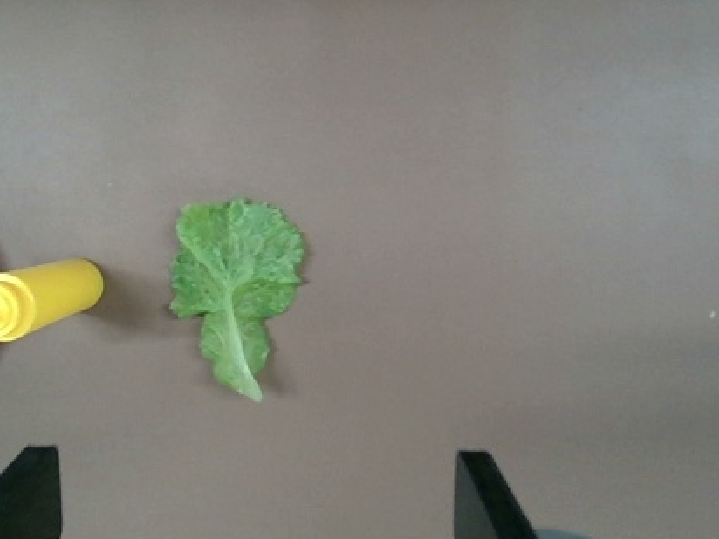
| depth of the lettuce leaf at (238, 285) | 570 millimetres |
| the yellow squeeze bottle at (35, 299) depth | 463 millimetres |
| estimated depth of the point at (138, 524) | 611 millimetres |
